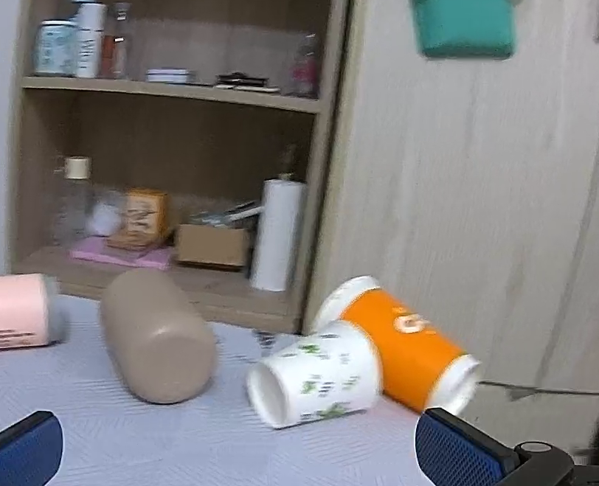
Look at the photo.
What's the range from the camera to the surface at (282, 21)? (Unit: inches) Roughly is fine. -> 39 inches.
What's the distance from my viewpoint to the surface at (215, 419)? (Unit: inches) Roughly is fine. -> 15 inches.
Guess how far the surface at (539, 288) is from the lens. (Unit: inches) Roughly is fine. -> 30 inches.
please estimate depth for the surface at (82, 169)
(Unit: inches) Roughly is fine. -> 37 inches.
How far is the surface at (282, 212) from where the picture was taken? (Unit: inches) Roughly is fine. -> 34 inches.
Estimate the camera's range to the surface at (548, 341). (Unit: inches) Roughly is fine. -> 31 inches.
